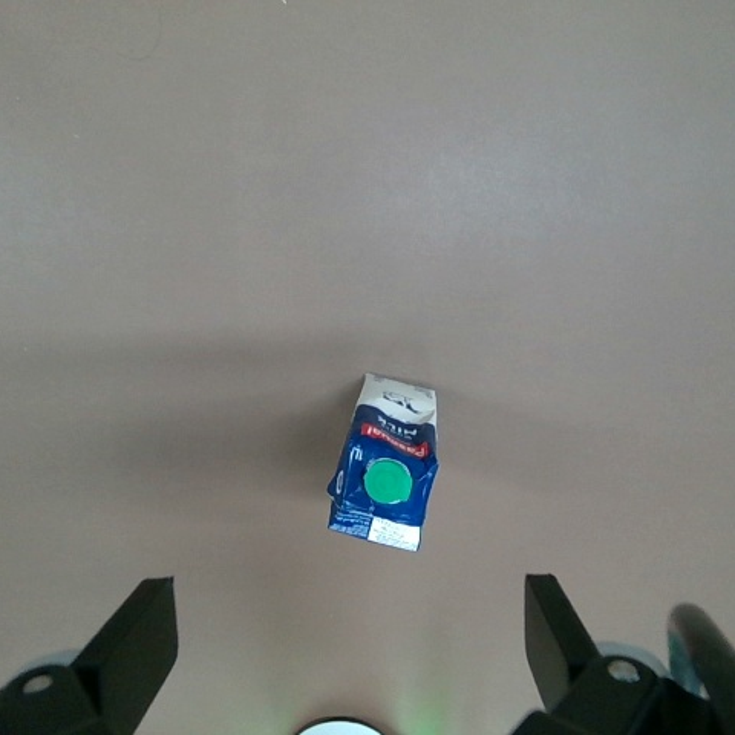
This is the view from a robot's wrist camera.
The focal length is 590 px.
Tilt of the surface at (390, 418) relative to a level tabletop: 84°
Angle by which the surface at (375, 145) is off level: 0°
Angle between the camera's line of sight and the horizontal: 79°
